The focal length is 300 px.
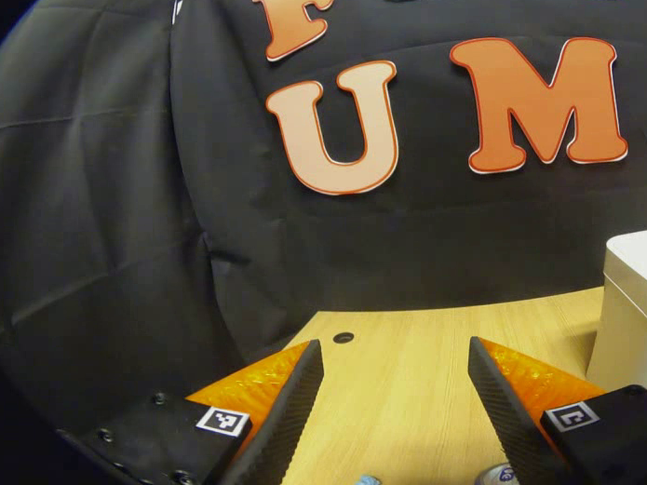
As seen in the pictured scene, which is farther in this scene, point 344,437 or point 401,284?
point 401,284

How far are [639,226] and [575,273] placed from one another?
201 millimetres

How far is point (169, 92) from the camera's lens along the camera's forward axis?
765 mm

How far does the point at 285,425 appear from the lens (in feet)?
0.301

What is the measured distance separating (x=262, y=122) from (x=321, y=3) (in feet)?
1.303

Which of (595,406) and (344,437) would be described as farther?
(344,437)

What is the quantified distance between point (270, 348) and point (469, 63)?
3.261 feet

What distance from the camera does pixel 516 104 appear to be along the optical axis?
1.375 ft

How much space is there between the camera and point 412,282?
667 mm

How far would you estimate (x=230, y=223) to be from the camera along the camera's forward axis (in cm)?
83.3

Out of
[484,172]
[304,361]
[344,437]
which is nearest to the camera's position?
[304,361]

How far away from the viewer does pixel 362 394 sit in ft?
1.481

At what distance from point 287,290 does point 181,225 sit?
0.377m

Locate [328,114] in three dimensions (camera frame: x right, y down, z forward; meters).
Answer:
(-0.001, -0.320, 0.611)

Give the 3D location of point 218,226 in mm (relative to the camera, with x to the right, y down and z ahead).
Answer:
(-313, -46, 842)

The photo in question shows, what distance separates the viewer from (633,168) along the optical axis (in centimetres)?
33.4

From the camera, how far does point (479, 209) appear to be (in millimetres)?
545

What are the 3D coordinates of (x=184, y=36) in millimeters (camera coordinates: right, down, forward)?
(-527, -735, 689)

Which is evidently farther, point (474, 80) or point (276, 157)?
point (276, 157)

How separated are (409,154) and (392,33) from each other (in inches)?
12.60

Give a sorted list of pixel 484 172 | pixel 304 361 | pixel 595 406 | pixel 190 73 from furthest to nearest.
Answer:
pixel 190 73
pixel 484 172
pixel 304 361
pixel 595 406

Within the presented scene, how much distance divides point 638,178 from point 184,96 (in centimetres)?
120.8

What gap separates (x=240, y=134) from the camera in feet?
2.494
